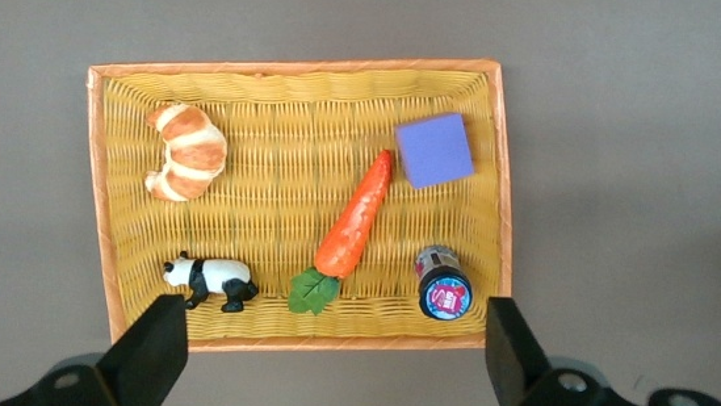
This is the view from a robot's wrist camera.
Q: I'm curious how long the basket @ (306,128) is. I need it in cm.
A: 39.7 cm
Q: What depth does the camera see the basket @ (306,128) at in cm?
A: 54.6 cm
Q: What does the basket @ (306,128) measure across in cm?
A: 27.7 cm
